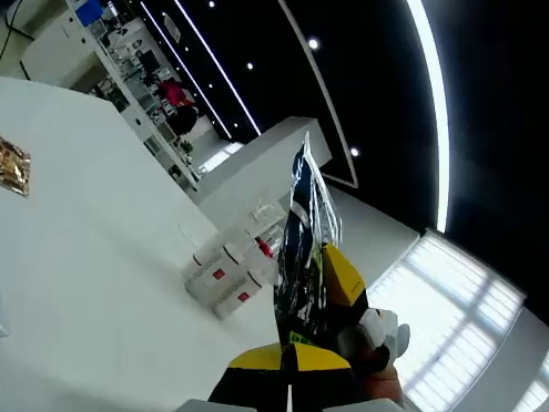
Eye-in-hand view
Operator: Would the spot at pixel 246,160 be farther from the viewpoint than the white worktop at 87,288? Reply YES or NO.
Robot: YES.
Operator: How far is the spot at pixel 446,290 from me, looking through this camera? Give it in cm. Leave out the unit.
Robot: 193.2
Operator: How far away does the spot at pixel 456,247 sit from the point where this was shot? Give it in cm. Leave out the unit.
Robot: 216.9
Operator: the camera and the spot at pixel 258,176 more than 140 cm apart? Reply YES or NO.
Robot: YES.
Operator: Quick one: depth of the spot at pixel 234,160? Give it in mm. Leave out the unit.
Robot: 3122
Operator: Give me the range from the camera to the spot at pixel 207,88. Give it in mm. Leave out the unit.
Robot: 5005
